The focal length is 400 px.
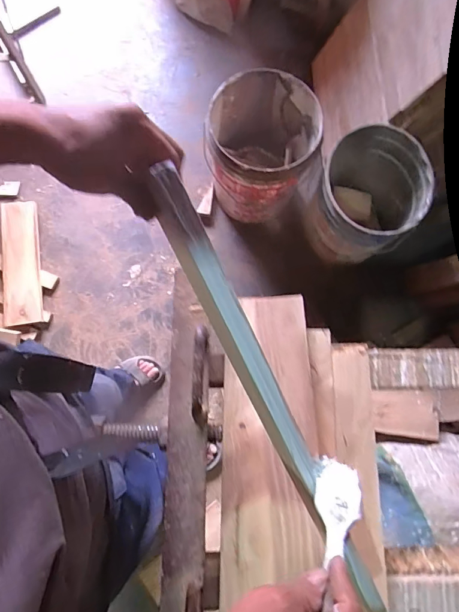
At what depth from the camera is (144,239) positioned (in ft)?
4.457

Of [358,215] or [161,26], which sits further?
[161,26]

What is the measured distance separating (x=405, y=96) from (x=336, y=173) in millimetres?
268

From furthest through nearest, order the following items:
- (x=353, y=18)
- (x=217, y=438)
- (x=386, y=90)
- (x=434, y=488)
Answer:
(x=353, y=18), (x=386, y=90), (x=434, y=488), (x=217, y=438)

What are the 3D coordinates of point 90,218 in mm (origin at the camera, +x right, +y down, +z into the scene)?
(-486, -304, 1378)

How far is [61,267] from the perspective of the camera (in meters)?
1.328

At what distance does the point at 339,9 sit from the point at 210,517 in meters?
1.847

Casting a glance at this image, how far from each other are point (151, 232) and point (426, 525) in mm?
1158

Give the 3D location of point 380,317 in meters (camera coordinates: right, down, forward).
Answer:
(0.526, 0.039, 1.380)

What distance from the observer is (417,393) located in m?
1.093

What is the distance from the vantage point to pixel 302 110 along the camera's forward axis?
1.145 metres

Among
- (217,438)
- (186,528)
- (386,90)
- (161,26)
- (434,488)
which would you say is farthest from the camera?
(161,26)

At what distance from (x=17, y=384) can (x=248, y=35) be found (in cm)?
183.8

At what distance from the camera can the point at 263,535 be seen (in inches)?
21.16

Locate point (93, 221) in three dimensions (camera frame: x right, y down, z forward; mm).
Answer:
(-474, -295, 1376)

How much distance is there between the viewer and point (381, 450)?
1060 millimetres

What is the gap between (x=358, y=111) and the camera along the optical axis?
1179mm

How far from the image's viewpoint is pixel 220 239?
4.638 feet

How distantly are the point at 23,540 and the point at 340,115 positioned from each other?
4.469 feet

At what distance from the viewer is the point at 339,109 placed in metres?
1.264

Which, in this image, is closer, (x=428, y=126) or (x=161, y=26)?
(x=428, y=126)

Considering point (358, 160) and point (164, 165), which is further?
point (358, 160)

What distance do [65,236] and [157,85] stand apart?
0.713 metres
